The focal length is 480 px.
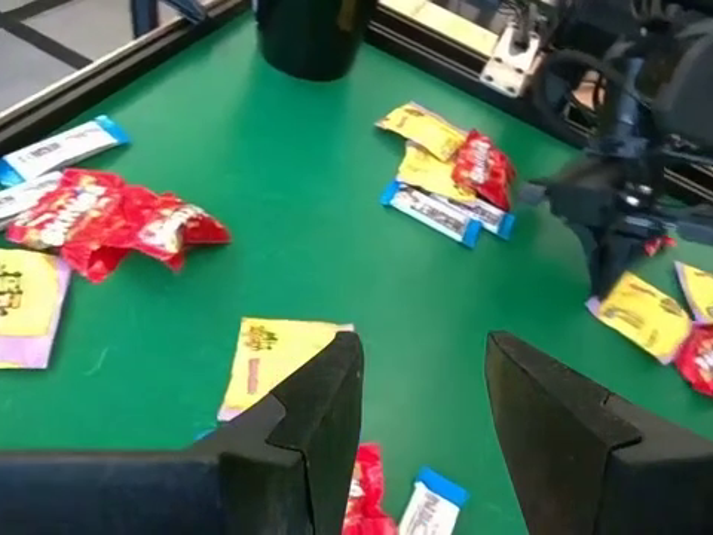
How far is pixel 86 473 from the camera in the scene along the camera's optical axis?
1.42 inches

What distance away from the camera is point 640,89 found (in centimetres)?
32.0

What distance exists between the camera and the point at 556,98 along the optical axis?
21.52 inches

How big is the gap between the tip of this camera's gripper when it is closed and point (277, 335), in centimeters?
23.9

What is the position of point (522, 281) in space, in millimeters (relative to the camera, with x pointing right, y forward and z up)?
(149, 424, -13)

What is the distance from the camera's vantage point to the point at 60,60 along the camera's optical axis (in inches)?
68.25

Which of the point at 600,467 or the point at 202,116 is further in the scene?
the point at 202,116

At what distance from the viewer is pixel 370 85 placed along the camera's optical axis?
1.796ft

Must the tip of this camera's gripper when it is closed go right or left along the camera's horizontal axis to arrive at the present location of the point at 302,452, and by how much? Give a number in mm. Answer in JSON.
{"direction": "left", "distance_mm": 23}

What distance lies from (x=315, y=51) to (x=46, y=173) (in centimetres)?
27.1

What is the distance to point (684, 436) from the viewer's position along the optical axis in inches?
2.33

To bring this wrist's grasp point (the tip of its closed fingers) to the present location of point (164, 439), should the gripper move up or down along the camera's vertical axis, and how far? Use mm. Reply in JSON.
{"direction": "down", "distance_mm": 81}

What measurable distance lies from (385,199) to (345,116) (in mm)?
120

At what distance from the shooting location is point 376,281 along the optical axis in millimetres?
389

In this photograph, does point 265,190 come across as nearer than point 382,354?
No

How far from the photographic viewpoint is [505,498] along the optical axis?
30.9 centimetres

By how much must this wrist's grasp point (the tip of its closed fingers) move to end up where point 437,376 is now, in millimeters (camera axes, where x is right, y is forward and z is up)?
(43, 242, -60)

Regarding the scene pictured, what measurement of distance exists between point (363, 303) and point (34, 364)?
0.213 metres

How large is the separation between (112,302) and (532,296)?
0.330m

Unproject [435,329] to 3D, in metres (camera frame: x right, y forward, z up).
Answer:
(0.063, 0.375, -0.048)

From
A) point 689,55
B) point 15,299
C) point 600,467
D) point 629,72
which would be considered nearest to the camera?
point 600,467

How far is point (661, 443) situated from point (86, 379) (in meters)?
0.319

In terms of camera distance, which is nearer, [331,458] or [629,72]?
[331,458]

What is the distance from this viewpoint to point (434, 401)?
0.338 meters

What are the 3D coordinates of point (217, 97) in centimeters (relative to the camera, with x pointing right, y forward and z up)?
(-13.4, 47.6, 16.5)

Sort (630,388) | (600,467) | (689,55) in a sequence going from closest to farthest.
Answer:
(600,467)
(689,55)
(630,388)

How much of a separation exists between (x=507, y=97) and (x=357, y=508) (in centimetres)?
48.8
